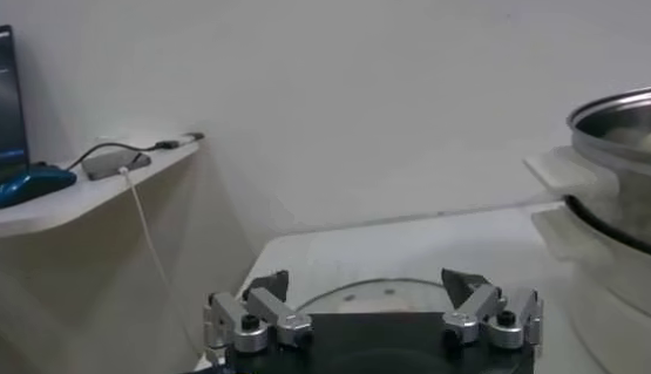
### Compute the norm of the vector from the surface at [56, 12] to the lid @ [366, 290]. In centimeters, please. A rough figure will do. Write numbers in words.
seventy-one centimetres

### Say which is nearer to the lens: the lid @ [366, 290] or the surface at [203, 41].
the lid @ [366, 290]

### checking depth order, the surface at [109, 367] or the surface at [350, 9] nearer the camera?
the surface at [350, 9]

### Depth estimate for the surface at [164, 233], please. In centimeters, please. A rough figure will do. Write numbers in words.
eighty centimetres

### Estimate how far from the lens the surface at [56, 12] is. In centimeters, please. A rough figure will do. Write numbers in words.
sixty-nine centimetres

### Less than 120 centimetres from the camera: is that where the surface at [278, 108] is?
yes

